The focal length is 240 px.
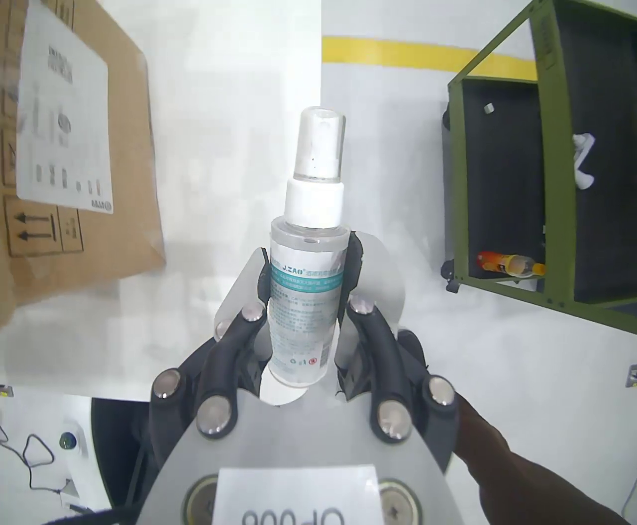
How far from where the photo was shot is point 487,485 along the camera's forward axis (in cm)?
42.9

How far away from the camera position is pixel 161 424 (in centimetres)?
6.1

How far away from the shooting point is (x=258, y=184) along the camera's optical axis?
10.23 inches

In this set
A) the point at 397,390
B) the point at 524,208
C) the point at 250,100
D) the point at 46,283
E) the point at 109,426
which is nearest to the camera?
the point at 397,390

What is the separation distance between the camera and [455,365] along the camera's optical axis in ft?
3.047

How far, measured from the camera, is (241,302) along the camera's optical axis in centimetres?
9.6

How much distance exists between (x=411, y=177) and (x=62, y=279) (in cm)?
93.2

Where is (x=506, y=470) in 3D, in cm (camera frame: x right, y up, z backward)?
(40.7, -43.3, -42.2)

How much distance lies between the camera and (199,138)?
0.256 metres

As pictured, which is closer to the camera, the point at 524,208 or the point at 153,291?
the point at 153,291

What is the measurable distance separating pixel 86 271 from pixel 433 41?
1.204 metres

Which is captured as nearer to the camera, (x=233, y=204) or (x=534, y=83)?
(x=233, y=204)

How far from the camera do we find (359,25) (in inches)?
31.46

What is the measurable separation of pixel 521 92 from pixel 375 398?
1114mm

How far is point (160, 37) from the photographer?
0.802 ft

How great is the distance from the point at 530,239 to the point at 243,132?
96.8 centimetres

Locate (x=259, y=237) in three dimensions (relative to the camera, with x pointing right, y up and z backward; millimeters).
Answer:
(-52, 19, -265)

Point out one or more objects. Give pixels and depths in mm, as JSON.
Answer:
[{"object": "orange bottle", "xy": [506, 263], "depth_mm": 659}]
